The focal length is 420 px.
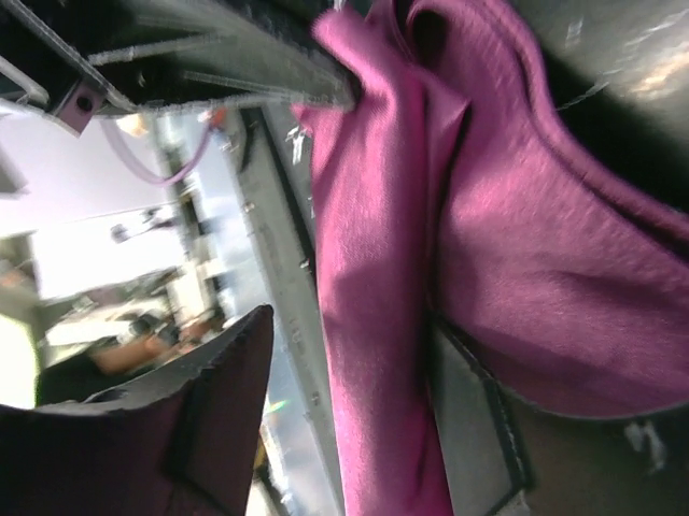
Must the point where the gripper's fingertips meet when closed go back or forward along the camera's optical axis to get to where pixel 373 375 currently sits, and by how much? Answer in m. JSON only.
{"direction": "back", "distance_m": 0.024}

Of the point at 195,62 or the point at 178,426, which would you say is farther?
the point at 195,62

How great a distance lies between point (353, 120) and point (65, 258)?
391.5cm

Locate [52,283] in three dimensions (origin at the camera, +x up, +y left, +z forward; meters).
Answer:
(-0.165, 2.369, 3.330)

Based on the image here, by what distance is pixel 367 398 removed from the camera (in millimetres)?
128

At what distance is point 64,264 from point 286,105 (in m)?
3.81

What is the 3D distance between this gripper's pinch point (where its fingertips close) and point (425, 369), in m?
0.03

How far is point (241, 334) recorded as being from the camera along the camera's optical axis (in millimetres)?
115

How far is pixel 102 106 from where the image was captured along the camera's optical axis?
13.9 centimetres

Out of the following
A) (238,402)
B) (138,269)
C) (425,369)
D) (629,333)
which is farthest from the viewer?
(138,269)

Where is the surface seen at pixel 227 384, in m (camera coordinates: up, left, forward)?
(-0.028, 0.027, 0.095)

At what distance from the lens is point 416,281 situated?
117 millimetres

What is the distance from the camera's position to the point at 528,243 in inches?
3.88

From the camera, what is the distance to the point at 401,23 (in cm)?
11.6

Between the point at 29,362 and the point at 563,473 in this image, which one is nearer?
the point at 563,473

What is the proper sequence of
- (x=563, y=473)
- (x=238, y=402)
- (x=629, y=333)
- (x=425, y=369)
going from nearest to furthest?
(x=563, y=473)
(x=629, y=333)
(x=238, y=402)
(x=425, y=369)

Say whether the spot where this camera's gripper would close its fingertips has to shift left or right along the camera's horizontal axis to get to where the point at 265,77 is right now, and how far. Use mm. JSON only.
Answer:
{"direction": "left", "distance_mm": 20}

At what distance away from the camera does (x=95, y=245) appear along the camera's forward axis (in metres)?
3.33

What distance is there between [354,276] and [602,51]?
3.04 inches

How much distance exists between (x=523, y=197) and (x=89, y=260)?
3.87 metres

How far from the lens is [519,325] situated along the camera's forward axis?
0.11 m

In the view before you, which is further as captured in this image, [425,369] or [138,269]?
[138,269]

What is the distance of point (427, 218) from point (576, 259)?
39mm

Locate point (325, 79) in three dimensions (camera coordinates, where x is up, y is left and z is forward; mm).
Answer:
(47, 6, 107)

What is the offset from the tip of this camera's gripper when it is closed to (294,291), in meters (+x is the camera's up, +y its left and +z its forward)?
(-0.003, 0.039, 0.167)

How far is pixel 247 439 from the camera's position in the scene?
112mm

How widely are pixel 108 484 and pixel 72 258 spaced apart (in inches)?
154.30
